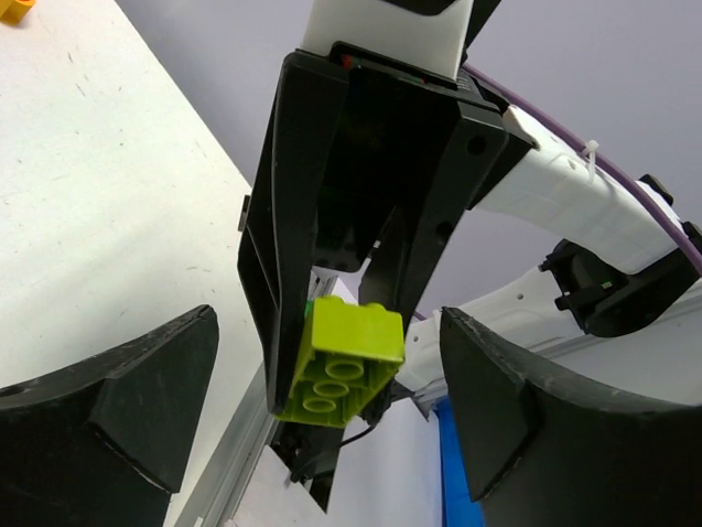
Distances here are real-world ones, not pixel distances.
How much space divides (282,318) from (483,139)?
95mm

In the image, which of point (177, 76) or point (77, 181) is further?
point (177, 76)

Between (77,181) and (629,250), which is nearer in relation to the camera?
(629,250)

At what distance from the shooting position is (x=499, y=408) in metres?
0.091

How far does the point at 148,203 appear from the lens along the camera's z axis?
1.585ft

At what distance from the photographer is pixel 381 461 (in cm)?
66.9

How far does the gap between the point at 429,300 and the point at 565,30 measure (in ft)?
1.512

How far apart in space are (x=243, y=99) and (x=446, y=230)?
0.615 meters

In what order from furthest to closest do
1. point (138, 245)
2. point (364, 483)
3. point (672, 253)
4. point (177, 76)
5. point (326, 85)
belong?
point (177, 76) > point (364, 483) > point (138, 245) > point (672, 253) > point (326, 85)

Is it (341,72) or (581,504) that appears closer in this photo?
(581,504)

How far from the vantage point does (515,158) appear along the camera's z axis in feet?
0.858

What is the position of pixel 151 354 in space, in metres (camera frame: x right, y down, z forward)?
(-0.046, 0.021, 0.097)

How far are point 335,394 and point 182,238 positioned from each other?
1.320 feet

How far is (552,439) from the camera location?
0.222 ft

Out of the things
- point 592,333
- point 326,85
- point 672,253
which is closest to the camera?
point 326,85

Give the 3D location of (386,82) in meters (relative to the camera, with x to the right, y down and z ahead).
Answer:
(0.012, -0.062, 0.147)

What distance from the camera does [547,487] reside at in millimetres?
70

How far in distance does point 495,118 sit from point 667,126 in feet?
2.012

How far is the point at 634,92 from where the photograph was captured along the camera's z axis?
595 mm

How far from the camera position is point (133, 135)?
1.676 ft

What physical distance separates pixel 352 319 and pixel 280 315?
0.026 m

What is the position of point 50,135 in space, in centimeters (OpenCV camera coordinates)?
(-29.2, -12.5, 41.1)

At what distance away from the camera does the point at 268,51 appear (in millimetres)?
651
